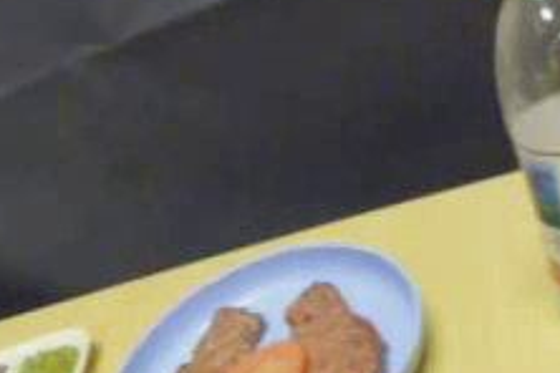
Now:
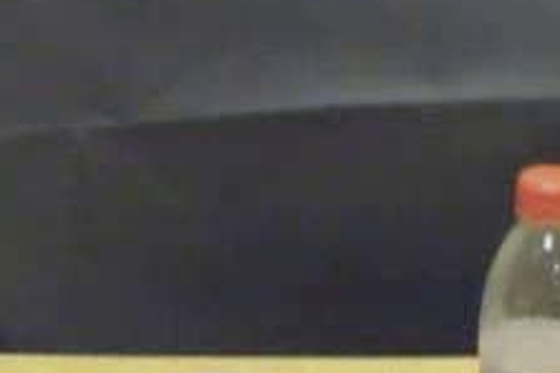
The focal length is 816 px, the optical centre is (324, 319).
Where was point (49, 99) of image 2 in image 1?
[32, 43]
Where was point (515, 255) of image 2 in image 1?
[515, 31]
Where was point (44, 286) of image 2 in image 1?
[93, 224]
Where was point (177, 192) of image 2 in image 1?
[189, 95]
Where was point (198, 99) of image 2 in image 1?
[175, 0]
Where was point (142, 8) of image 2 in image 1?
out of view
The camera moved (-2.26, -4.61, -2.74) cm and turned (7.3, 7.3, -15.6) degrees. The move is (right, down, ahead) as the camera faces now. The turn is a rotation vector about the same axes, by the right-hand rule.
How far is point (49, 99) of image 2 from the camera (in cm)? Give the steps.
Same point in image 1: (32, 43)
Lens distortion: too large to triangulate
Depth by eye ≈ 73.6 cm
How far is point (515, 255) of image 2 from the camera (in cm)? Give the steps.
Same point in image 1: (515, 31)
Lens distortion: too large to triangulate
Depth by eye ≈ 39.6 cm
